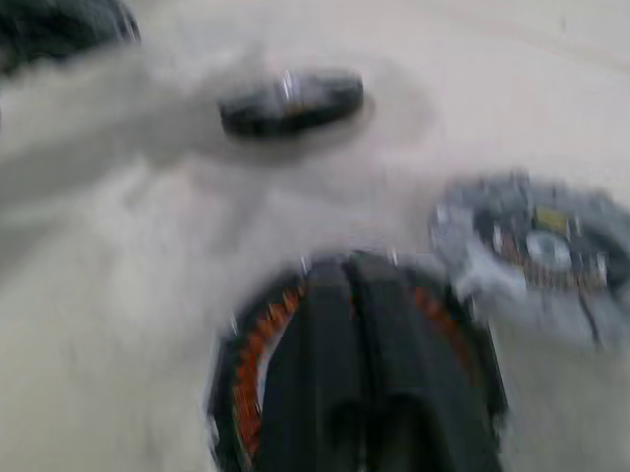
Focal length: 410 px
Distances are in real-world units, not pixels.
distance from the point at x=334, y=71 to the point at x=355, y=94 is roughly 5.7 centimeters
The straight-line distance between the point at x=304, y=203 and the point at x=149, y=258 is 8.5 centimeters.
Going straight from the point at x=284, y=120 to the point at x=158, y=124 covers 12.5 centimeters.
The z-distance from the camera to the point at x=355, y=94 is 24.2 centimeters.
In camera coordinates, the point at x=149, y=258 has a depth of 21.2 centimeters.
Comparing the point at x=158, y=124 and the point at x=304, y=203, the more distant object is the point at x=158, y=124.
